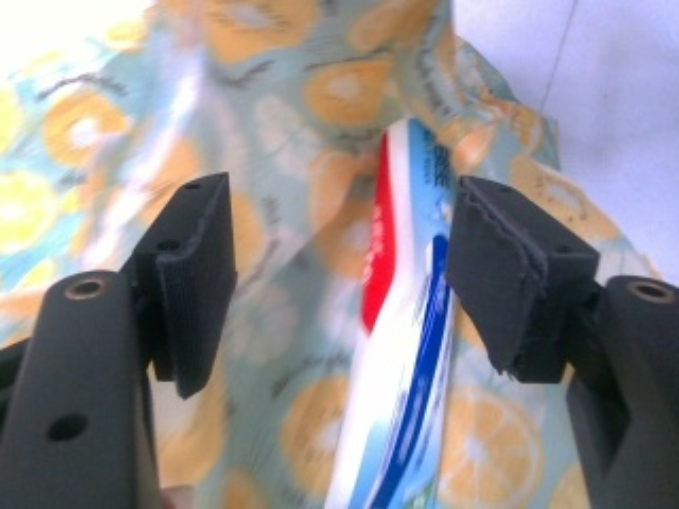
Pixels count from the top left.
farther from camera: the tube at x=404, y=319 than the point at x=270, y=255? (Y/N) N.
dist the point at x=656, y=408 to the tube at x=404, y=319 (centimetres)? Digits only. 12.3
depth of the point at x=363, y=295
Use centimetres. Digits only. 20.7
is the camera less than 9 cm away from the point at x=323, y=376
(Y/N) N.
